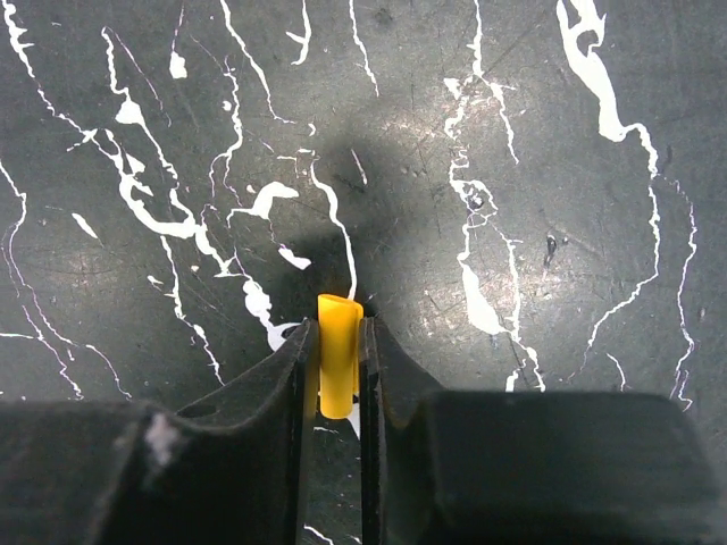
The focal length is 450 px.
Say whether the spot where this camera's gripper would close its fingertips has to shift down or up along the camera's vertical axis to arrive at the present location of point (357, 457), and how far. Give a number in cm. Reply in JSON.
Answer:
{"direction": "down", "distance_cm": 4.9}

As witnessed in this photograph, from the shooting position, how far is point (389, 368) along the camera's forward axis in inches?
3.80

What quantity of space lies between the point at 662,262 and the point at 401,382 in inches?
4.46

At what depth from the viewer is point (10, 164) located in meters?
0.140

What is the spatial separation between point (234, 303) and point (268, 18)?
3.51 inches

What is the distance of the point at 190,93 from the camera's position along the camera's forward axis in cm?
13.6

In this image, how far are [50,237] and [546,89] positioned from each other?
166mm

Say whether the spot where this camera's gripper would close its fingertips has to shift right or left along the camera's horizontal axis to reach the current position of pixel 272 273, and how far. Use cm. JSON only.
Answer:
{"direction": "left", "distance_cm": 2.2}

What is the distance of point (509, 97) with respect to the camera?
0.448 ft

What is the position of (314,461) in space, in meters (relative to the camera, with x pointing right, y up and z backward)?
(-0.018, -0.068, -0.164)

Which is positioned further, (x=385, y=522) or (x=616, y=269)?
(x=616, y=269)

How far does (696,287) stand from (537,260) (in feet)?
0.185

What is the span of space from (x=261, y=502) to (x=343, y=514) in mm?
125

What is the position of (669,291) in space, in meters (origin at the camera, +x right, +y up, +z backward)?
(0.104, -0.005, -0.150)

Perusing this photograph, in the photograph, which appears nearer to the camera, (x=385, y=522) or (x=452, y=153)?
(x=385, y=522)

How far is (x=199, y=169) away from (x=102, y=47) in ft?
0.147

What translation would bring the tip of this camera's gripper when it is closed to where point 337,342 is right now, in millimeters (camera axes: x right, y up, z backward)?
(0, -5, 4)

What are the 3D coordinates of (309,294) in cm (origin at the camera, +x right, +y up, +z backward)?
(-1.8, -0.6, -15.0)

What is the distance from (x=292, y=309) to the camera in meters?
0.151

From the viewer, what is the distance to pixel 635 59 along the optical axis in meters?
0.134

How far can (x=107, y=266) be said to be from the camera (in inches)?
5.81

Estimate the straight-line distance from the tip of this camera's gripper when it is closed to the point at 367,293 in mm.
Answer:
14

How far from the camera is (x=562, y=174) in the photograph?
14.2 cm

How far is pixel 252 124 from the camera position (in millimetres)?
138
